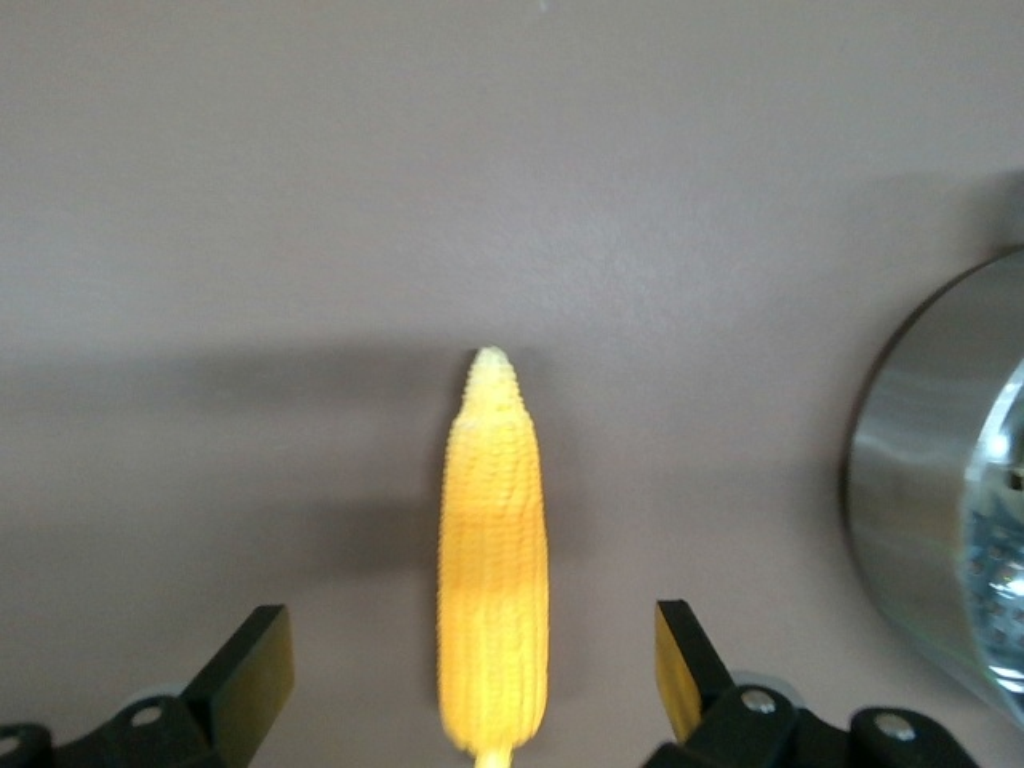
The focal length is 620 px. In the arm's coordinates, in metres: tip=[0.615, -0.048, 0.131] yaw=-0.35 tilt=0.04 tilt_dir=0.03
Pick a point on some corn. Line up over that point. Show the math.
Corn: pixel (492, 559)
Spot straight below the gripper: (479, 515)
Offset right in the image: about 0.004 m
Offset up in the image: about -0.018 m
Image right, in the arm's axes = (cos(yaw), sin(yaw)) = (cos(-0.35), sin(-0.35)) = (0.939, -0.343)
Image up, in the arm's axes = (-sin(yaw), cos(yaw)) = (0.343, 0.939)
Move = offset right * image right + offset up * image up = 0.004 * (0.939, -0.343) + (-0.018) * (0.343, 0.939) = (-0.002, -0.018) m
Target = tip + move = (0.615, -0.048) + (-0.002, -0.018) = (0.613, -0.066) m
Length of the move = sqrt((-0.002)^2 + (-0.018)^2) = 0.018 m
Already lined up (within 0.02 m)? 0.018 < 0.02, so yes
